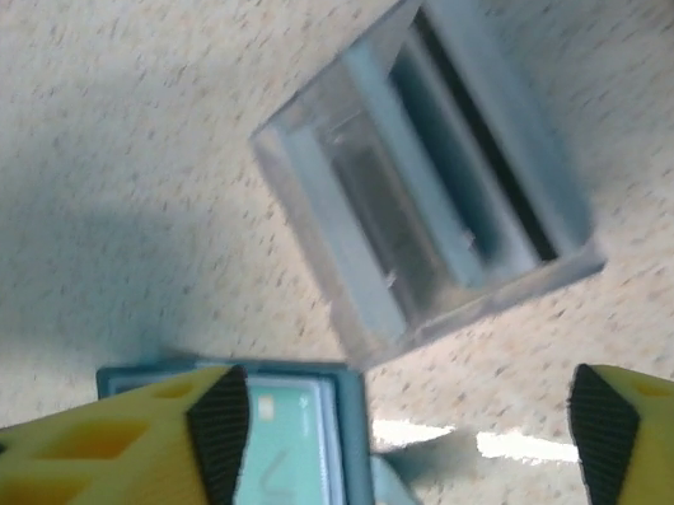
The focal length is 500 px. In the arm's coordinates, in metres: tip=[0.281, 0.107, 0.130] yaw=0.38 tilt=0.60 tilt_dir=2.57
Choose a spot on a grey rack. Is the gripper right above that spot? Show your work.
Grey rack: pixel (375, 227)
Spot straight below the gripper: (486, 321)
Gap right in the picture ≈ -0.037 m
Gap up in the picture ≈ 0.029 m
Picture right, in the arm's axes = (cos(yaw), sin(yaw)) = (cos(0.38), sin(0.38)) = (0.929, 0.371)
Picture up, in the arm's axes = (-sin(yaw), cos(yaw)) = (-0.371, 0.929)
Move = gap right × picture right + gap up × picture up = -0.037 × (0.929, 0.371) + 0.029 × (-0.371, 0.929) = (-0.045, 0.013) m
Target = tip + move = (0.281, 0.107) + (-0.045, 0.013) = (0.236, 0.120) m
Length of the move = √((-0.045)² + 0.013²) = 0.047 m
Lined up (within 0.02 m)? 0.047 ≥ 0.02, so no
